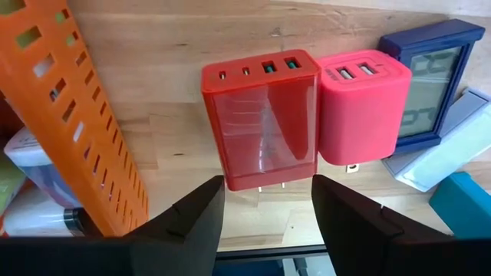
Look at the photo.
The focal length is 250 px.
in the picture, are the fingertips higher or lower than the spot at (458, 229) Higher
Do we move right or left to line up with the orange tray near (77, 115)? Left
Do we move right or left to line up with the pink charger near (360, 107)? Right
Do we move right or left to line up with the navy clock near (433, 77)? Right
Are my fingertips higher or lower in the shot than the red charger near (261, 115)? Lower
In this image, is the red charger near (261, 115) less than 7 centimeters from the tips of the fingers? Yes
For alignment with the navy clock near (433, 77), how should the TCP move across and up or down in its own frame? Right by 7.3 centimeters, then up by 4.4 centimeters
